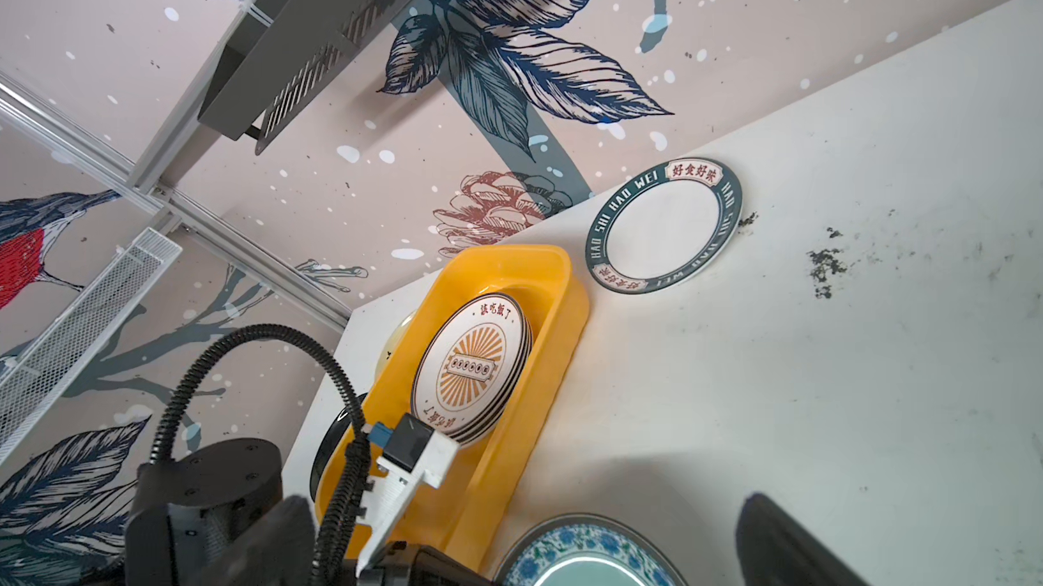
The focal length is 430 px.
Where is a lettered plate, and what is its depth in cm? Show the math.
Position in the image: (661, 225)
Edge pixels: (599, 282), (728, 168)
Apparent size = √((728 - 599)² + (282 - 168)²) = 172 px
Actual size ≈ 18.0 cm
Depth = focal length · actual size / apparent size = 430 · 18.0 / 172 = 45.0 cm
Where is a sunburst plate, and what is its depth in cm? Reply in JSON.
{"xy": [469, 367], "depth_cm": 52.2}
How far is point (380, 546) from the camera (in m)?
0.276
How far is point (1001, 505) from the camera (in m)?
0.228
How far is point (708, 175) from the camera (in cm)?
47.8
